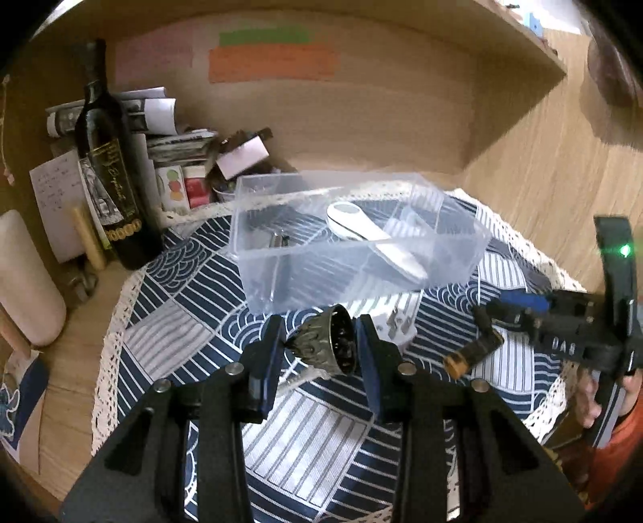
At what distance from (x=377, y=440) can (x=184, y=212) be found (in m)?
0.35

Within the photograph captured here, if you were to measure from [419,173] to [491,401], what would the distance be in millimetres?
504

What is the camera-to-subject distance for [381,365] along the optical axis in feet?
0.28

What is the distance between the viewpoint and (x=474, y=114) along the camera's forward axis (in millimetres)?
394

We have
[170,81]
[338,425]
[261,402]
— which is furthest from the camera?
[170,81]

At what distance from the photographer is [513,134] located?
0.31 m

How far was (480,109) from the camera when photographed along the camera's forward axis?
1.228 ft

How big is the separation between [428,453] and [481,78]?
61.3 centimetres

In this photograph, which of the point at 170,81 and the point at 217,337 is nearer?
the point at 217,337

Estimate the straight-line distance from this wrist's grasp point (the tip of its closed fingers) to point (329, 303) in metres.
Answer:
0.10

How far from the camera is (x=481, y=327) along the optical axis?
8.27 inches

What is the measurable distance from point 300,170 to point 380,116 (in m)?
0.18

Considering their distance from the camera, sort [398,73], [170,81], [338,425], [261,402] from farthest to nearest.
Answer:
1. [398,73]
2. [170,81]
3. [338,425]
4. [261,402]

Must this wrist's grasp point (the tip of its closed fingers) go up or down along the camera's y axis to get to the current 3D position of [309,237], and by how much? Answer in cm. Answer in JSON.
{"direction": "up", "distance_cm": 6.4}

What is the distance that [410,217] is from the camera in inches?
14.29

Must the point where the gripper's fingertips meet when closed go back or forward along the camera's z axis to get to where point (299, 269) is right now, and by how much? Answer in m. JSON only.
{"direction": "forward", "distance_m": 0.060}

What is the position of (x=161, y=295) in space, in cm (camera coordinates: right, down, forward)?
(-16.9, 3.7, 22.0)

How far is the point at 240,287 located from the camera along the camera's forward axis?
23.6cm

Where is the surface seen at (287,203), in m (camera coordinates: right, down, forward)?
(-0.049, -0.083, 0.351)

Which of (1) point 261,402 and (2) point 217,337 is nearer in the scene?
(1) point 261,402

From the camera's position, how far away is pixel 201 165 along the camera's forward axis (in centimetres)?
28.0

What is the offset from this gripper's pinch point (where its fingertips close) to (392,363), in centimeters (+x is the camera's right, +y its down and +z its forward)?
(2.7, 0.4, -4.5)

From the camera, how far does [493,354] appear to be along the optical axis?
0.19m

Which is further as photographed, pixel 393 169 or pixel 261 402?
pixel 393 169

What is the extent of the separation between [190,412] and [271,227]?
285mm

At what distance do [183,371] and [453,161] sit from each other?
1.956 ft

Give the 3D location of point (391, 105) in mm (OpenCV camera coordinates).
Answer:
(128, -282, 373)
